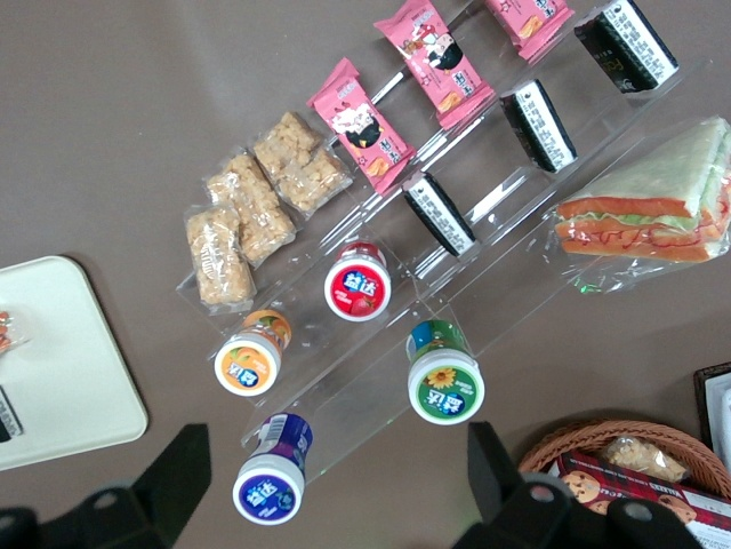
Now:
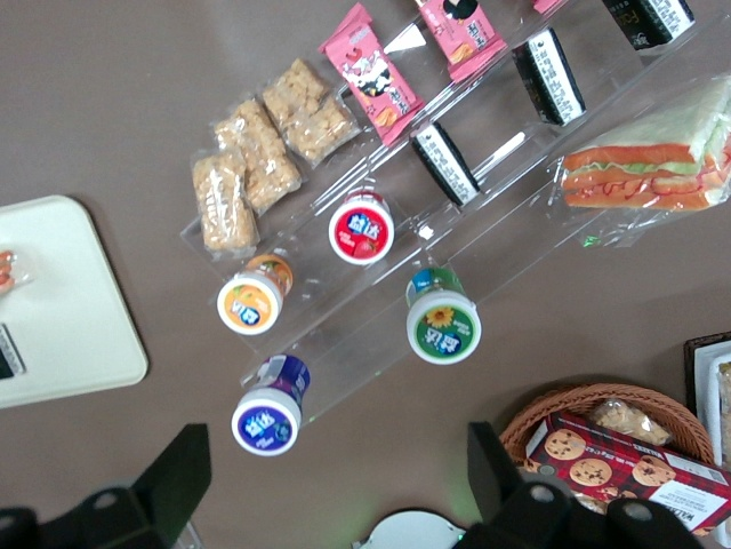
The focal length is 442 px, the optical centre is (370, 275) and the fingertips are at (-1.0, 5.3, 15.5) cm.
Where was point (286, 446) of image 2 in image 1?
[290, 514]
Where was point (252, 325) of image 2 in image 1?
[251, 386]
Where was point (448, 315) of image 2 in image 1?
[450, 376]
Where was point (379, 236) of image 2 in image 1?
[376, 292]
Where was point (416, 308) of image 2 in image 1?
[416, 367]
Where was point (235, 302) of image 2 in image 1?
[233, 365]
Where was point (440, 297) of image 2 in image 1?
[440, 358]
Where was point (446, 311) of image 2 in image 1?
[447, 372]
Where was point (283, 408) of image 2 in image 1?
[285, 476]
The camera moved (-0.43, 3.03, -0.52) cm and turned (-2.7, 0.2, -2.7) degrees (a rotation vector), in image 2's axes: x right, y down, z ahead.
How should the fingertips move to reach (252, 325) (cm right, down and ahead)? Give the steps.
In image 1: (251, 386)
Lens distortion: small
With the camera's turn undone = (251, 386) rotated by (2.7, -0.2, 2.7) degrees = (246, 359)
Disparity in y = 359 - 325 = 34 px
Pixels from centre = 359 - 275 = 84 px
Depth = (focal length × move down - pixels from centre × move ahead) / disparity = (442 × 3.03 - 84 × (-0.52)) / 34 = (1339.26 - (-43.68)) / 34 = 1382.94 / 34 = 40.7 cm
Right of the camera = (x - centre x) × depth / focal length = (252 - 370) × 40.7 / 442 = -10.9 cm
Down from the camera = (y - centre y) × depth / focal length = (325 - 275) × 40.7 / 442 = 4.6 cm
From the fingertips = (right, down, depth) - fingertips = (-10.9, 4.6, 40.7) - (-1.0, 5.3, 15.5) = (-9.9, -0.7, 25.2) cm
Between the fingers? no
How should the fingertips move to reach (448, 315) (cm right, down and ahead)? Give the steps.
In image 1: (450, 376)
Lens distortion: small
With the camera's turn undone = (450, 376) rotated by (2.7, -0.2, 2.7) degrees = (443, 358)
Disparity in y = 358 - 315 = 43 px
Pixels from centre = 358 - 275 = 83 px
Depth = (focal length × move down - pixels from centre × move ahead) / disparity = (442 × 3.03 - 83 × (-0.52)) / 43 = (1339.26 - (-43.16)) / 43 = 1382.42 / 43 = 32.1 cm
Right of the camera = (x - centre x) × depth / focal length = (448 - 370) × 32.1 / 442 = 5.7 cm
Down from the camera = (y - centre y) × depth / focal length = (315 - 275) × 32.1 / 442 = 2.9 cm
From the fingertips = (right, down, depth) - fingertips = (5.7, 2.9, 32.1) - (-1.0, 5.3, 15.5) = (6.7, -2.4, 16.6) cm
Between the fingers? no
